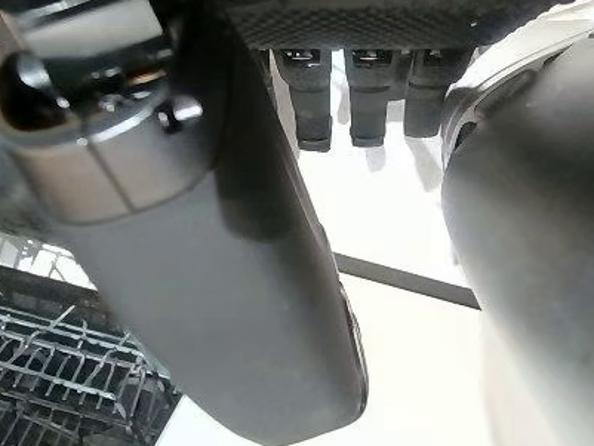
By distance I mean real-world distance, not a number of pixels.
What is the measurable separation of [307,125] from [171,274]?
109mm

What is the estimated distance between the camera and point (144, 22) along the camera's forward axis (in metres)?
0.044

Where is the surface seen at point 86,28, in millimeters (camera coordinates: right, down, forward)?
(-20, -18, 44)

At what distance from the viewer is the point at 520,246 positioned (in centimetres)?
8.6

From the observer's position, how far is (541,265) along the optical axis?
3.06 inches

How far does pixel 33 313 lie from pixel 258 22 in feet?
2.231

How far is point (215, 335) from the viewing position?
0.062 metres

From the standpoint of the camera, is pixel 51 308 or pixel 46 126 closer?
pixel 46 126

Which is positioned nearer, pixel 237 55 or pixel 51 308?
pixel 237 55

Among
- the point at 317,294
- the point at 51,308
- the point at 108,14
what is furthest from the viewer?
the point at 51,308

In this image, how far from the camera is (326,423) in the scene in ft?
0.281

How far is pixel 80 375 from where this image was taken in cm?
58.9

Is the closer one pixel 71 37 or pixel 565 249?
pixel 71 37

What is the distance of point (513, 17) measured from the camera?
0.203 ft

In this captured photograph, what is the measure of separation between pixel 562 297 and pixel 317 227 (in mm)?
43

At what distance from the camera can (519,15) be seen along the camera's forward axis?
61mm

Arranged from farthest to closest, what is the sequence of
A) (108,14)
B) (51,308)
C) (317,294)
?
(51,308), (317,294), (108,14)

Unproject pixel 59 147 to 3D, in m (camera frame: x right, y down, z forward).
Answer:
(-0.021, -0.007, 0.042)

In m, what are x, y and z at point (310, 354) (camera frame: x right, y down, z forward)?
(0.002, 0.020, 0.069)

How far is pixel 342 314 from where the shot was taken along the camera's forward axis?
7.6 centimetres

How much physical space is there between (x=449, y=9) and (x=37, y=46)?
48mm

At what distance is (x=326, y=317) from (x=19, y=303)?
690 millimetres

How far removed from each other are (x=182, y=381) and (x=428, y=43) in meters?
0.068
